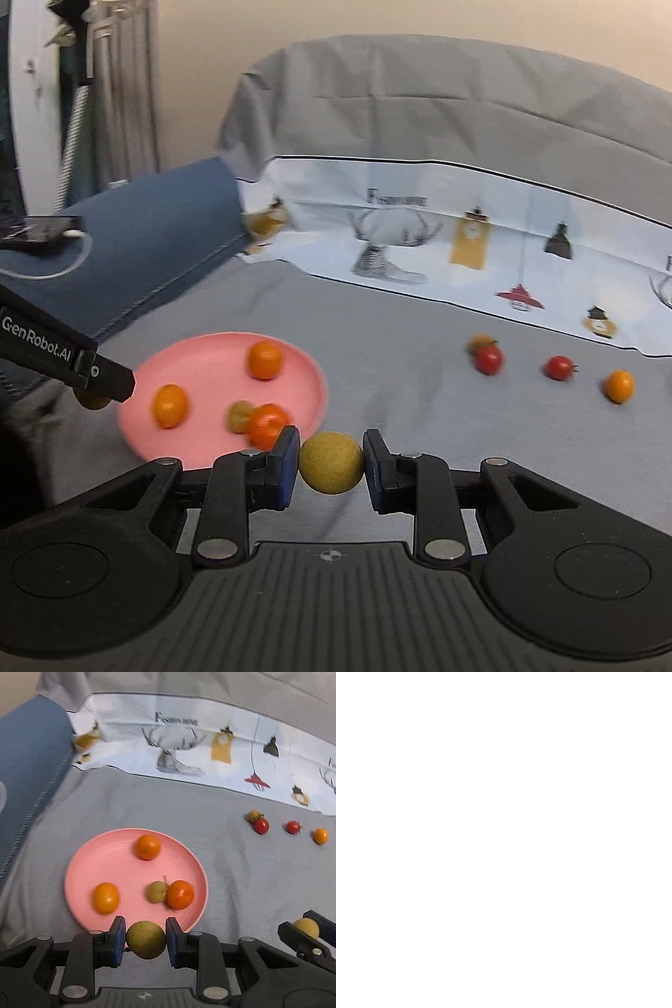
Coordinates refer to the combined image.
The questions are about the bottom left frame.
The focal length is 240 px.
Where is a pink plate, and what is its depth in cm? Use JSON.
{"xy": [89, 868], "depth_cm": 34.2}
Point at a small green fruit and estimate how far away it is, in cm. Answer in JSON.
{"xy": [157, 892], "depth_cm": 31.8}
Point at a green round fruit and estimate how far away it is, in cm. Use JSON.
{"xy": [146, 939], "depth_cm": 12.6}
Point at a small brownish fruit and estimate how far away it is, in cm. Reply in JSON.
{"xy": [253, 815], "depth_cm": 45.4}
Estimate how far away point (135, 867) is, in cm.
35.9
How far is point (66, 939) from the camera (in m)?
0.28
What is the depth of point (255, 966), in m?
0.07
